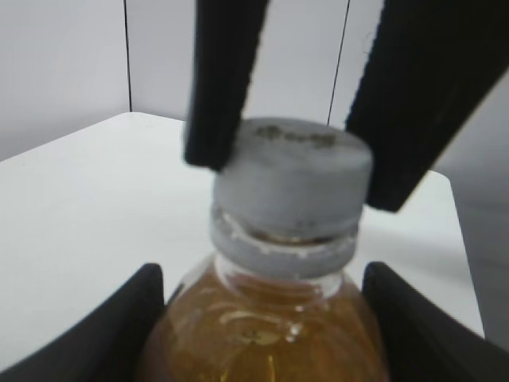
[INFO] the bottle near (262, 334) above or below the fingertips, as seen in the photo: below
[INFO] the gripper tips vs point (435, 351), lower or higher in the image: higher
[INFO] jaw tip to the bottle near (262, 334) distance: 40 millimeters
